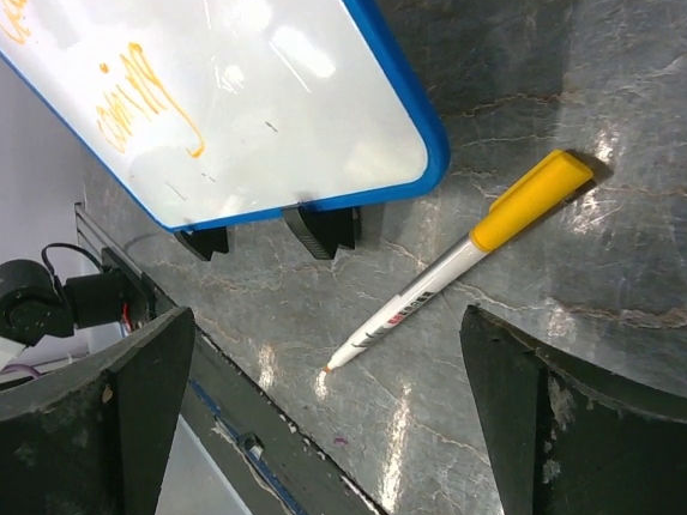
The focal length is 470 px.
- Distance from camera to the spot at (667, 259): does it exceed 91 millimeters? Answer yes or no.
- yes
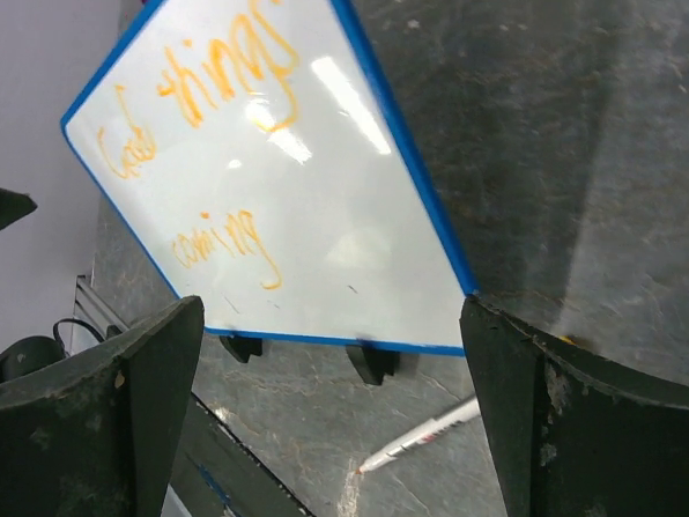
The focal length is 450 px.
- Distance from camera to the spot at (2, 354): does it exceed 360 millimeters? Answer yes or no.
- yes
